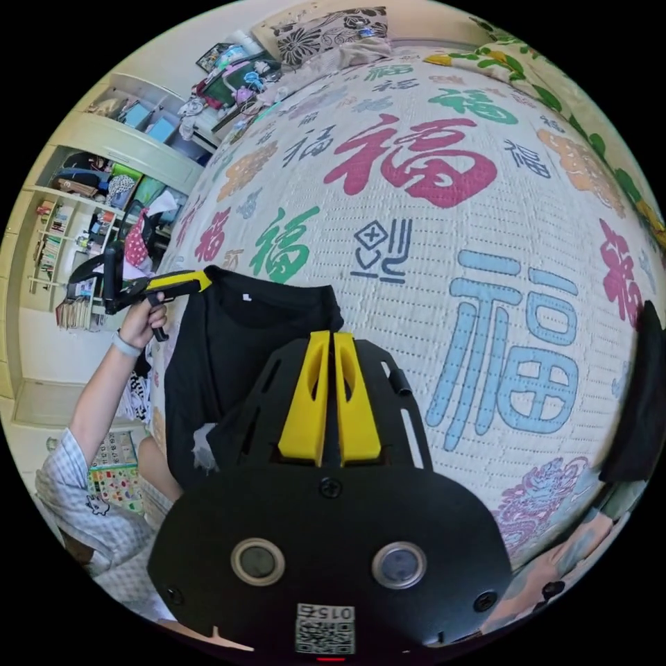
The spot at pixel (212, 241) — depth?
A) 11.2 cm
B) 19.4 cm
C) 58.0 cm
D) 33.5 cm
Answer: D) 33.5 cm
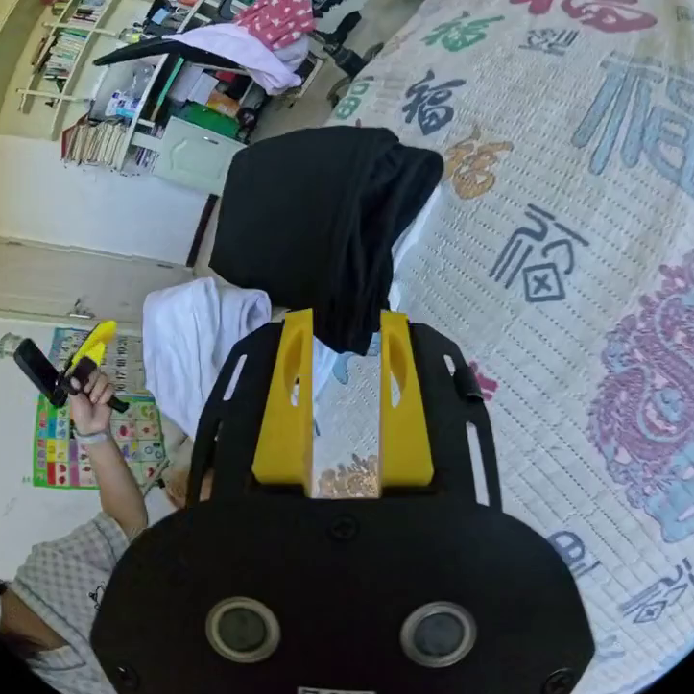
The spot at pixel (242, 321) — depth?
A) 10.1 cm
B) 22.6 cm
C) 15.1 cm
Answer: B) 22.6 cm
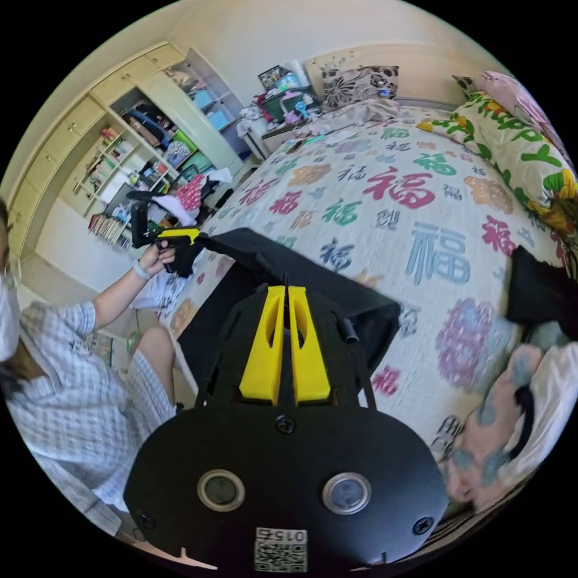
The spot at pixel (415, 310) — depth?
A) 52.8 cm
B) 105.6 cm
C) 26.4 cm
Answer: C) 26.4 cm
